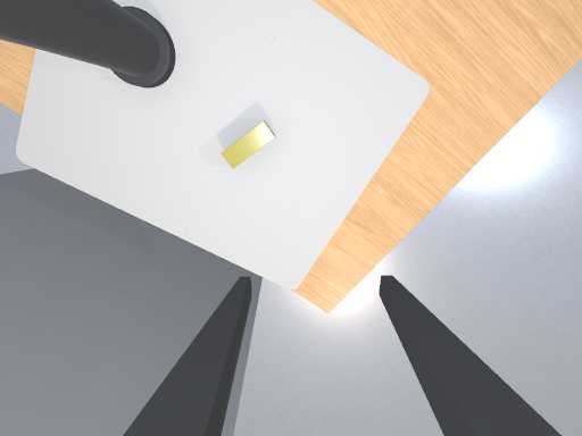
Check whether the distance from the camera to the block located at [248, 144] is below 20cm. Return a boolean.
False

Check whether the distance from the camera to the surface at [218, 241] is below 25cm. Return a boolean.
False

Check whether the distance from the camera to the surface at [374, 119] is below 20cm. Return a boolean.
False

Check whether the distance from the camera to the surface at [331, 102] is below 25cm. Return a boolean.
False

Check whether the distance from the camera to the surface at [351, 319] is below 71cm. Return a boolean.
False

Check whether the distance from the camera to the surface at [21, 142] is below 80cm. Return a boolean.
True

